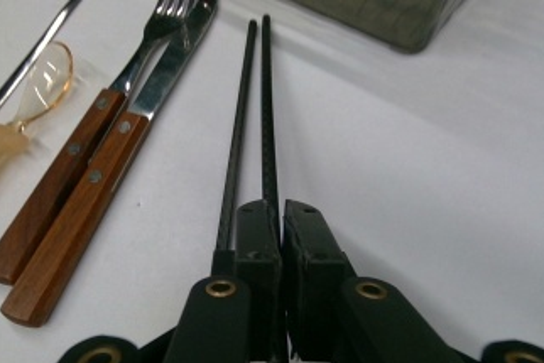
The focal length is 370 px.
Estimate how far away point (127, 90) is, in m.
0.182
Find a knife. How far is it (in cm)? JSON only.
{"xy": [32, 299], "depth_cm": 13.4}
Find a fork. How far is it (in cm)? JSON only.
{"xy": [17, 243], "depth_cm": 14.4}
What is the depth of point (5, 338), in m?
0.138
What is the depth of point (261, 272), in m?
0.075
